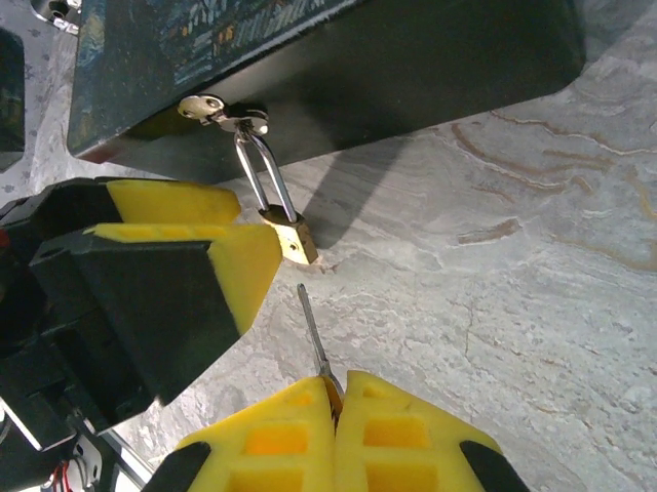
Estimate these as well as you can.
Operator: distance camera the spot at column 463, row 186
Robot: 16.6 cm
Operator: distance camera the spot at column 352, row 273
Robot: 19.6 cm
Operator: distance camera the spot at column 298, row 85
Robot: 14.1 cm
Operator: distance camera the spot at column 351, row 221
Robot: 20.0 cm
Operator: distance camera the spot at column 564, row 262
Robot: 14.0 cm
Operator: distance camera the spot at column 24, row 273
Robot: 13.8 cm
